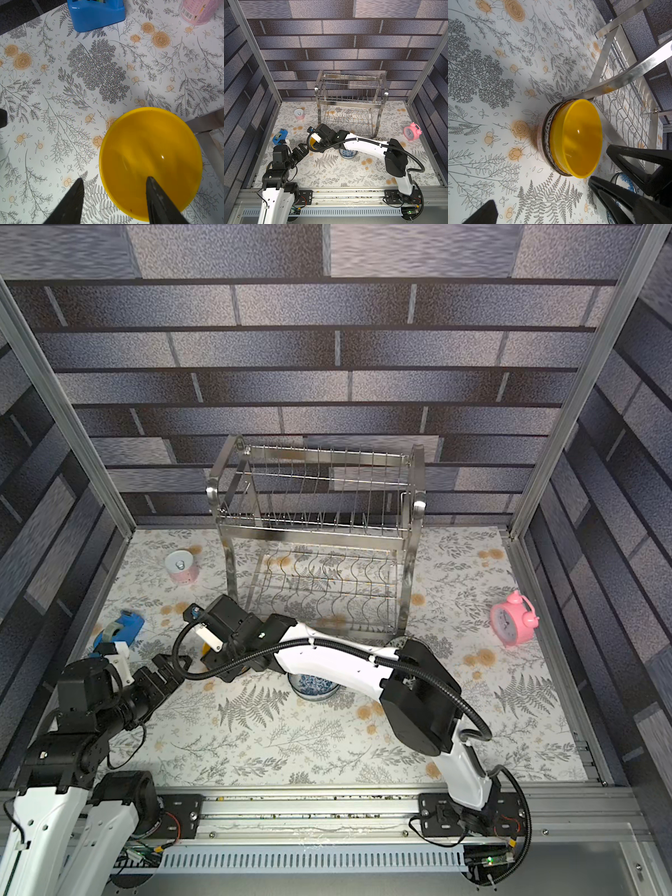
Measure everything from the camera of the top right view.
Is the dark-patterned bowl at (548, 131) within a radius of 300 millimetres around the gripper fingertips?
yep
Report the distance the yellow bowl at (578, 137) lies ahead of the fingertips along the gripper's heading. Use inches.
around 6.3 inches
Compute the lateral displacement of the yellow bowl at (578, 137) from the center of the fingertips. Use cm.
2.7 centimetres right
